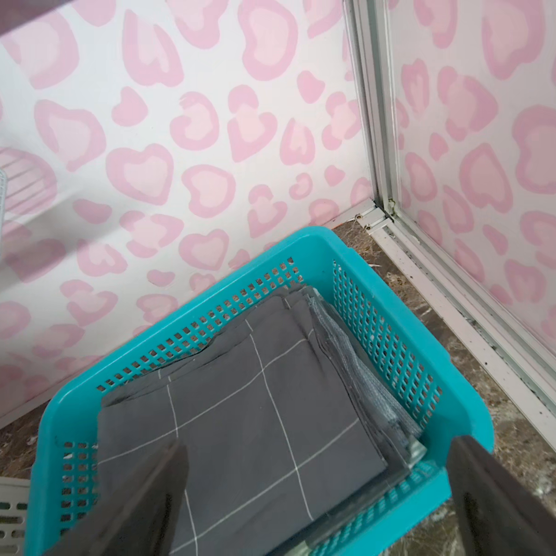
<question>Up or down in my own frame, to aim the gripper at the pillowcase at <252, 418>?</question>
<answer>down</answer>
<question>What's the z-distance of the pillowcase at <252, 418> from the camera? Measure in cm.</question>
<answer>27.5 centimetres</answer>
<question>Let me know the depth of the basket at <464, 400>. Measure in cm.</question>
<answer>21.7 centimetres</answer>
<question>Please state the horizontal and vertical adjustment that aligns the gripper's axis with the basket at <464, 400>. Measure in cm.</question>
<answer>10.4 centimetres to the right / 7.9 centimetres down</answer>
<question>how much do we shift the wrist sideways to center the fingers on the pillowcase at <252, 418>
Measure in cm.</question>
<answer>5.5 centimetres to the left</answer>
